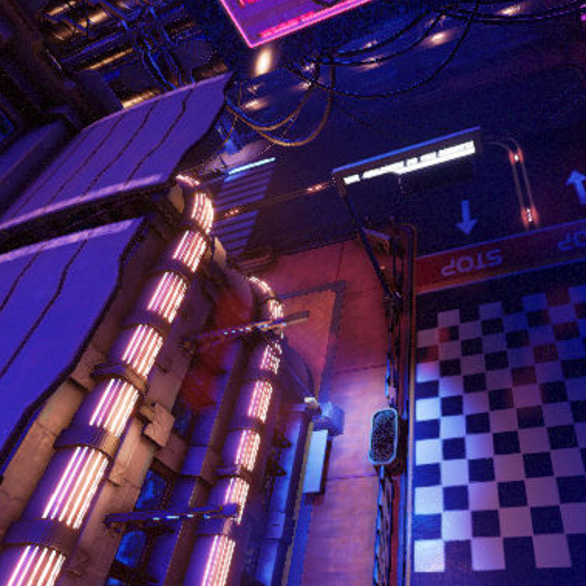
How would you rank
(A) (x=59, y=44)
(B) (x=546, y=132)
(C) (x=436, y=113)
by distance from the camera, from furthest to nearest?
1. (C) (x=436, y=113)
2. (B) (x=546, y=132)
3. (A) (x=59, y=44)

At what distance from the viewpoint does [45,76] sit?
12.5 metres

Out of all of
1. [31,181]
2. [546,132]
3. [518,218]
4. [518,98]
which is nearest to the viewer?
[31,181]

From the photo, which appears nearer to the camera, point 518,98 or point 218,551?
point 218,551

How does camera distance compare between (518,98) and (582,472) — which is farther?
(518,98)

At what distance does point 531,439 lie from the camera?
49.8ft

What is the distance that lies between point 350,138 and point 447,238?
16.1 metres

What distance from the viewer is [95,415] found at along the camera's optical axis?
10.4 m

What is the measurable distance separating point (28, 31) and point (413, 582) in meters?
16.8

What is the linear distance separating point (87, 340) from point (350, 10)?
1362cm

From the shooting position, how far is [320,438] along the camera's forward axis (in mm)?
18194

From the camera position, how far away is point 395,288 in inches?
926

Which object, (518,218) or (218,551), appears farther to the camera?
(518,218)

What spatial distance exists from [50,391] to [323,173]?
31955 mm

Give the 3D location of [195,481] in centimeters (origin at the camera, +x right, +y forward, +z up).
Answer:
(-254, 1334, -511)

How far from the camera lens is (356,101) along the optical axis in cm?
4062

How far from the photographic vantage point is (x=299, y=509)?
17.3 metres

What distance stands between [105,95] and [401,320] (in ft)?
44.6

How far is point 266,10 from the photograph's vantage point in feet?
51.8

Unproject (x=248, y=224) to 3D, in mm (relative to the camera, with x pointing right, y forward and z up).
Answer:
(-2721, 35074, 4361)

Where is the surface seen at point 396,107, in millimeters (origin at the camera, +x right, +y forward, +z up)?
(7810, 37116, 13311)

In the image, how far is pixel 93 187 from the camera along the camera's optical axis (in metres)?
9.08

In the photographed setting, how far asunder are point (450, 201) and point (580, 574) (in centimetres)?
1971
